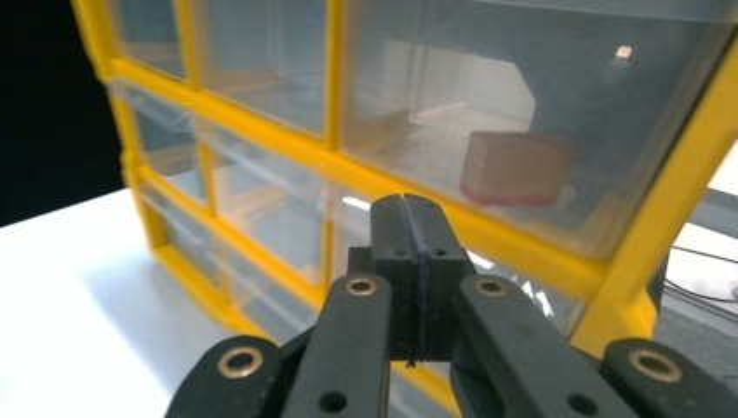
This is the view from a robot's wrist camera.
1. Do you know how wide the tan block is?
2.4 cm.
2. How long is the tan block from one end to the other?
3.4 cm.
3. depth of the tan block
12.1 cm.
